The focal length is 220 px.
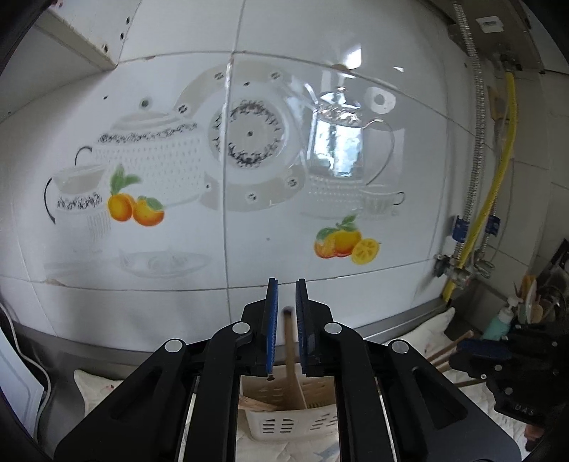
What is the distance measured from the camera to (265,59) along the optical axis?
0.17m

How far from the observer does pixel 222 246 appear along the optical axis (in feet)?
0.71

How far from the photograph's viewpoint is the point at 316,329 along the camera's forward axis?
0.260 feet

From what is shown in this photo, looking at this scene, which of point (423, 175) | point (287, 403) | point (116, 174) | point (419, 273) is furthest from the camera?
point (419, 273)

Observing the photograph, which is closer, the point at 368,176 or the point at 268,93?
the point at 268,93

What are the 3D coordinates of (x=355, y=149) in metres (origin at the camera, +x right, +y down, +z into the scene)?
(0.077, -0.090, 0.224)

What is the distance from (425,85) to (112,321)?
0.55m

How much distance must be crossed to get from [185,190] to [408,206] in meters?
0.28

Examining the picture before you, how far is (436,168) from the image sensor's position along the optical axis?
271 mm

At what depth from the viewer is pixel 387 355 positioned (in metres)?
0.06

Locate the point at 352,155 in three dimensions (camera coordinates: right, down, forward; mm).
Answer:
(72, -82, 225)

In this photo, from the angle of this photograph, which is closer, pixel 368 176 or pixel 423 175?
pixel 368 176

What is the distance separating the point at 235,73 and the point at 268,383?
340mm

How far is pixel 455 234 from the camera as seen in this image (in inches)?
12.15

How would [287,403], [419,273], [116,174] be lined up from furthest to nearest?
[419,273] → [287,403] → [116,174]

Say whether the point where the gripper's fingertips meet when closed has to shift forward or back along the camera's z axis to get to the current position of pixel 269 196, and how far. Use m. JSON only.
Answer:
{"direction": "forward", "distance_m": 0.083}

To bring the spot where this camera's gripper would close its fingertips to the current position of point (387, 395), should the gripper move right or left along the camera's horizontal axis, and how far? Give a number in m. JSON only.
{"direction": "right", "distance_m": 0.034}

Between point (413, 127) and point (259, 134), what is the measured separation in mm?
207

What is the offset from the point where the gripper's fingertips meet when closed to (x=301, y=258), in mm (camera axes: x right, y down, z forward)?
(17, -3, 117)

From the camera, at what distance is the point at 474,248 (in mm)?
353

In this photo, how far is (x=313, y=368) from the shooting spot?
0.07m

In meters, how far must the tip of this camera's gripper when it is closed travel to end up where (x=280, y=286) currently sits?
0.13

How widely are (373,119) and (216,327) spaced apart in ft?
1.03

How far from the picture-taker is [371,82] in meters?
0.20

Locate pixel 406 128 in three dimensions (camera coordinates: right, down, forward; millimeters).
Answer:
(157, -133, 234)

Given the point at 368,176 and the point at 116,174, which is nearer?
the point at 116,174

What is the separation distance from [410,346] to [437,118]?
1.100 ft
